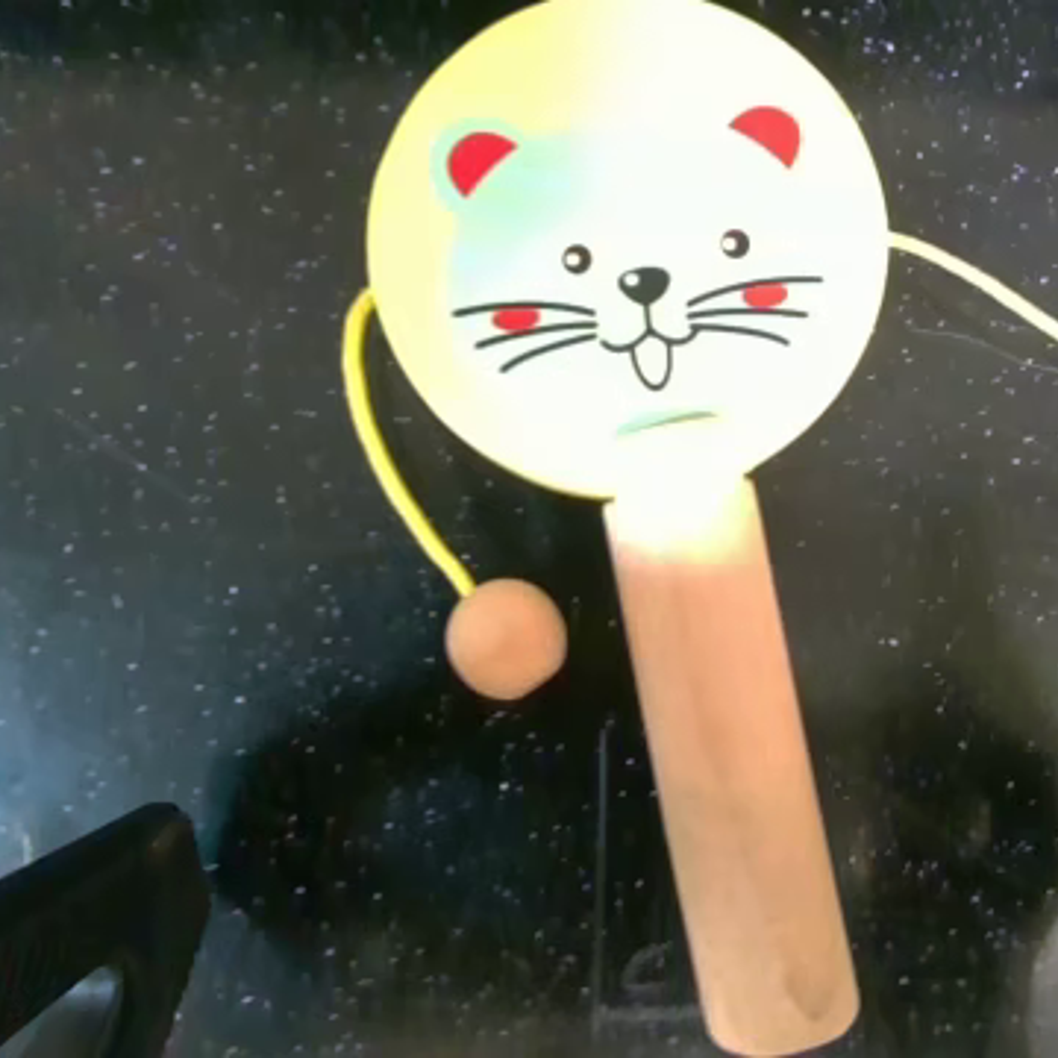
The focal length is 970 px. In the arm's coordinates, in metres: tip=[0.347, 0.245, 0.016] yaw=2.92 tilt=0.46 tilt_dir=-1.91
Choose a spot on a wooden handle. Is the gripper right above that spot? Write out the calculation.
Wooden handle: pixel (753, 868)
Going straight down, the gripper lands at: (661, 826)
Error right in the picture: about 0.007 m
Error up in the picture: about 0.002 m
Picture right, in the arm's axes = (cos(yaw), sin(yaw)) = (cos(2.92), sin(2.92)) = (-0.976, 0.220)
Picture up, in the arm's axes = (-sin(yaw), cos(yaw)) = (-0.220, -0.976)
Move = error right * picture right + error up * picture up = 0.007 * (-0.976, 0.220) + 0.002 * (-0.220, -0.976) = (-0.007, 0.000) m
New position = tip + move = (0.347, 0.245) + (-0.007, 0.000) = (0.340, 0.245) m
Length of the move = sqrt((-0.007)^2 + 0.000^2) = 0.007 m
Lined up (within 0.02 m)? 0.007 < 0.02, so yes
